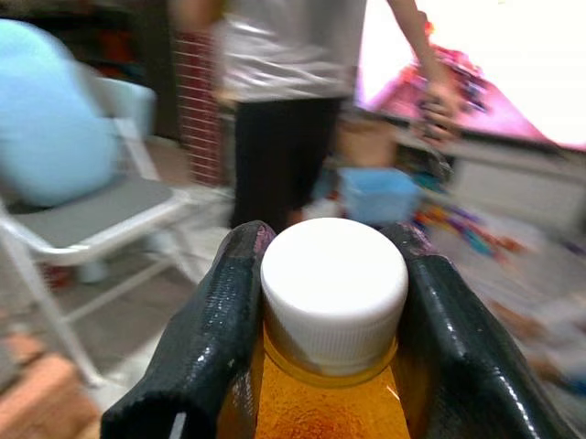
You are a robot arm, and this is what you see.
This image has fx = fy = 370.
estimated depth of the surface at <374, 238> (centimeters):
7.6
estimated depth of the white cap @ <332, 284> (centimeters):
6.6
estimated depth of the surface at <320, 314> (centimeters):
6.2
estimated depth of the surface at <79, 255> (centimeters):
80.9
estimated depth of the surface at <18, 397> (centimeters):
78.8
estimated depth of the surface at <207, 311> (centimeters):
6.0
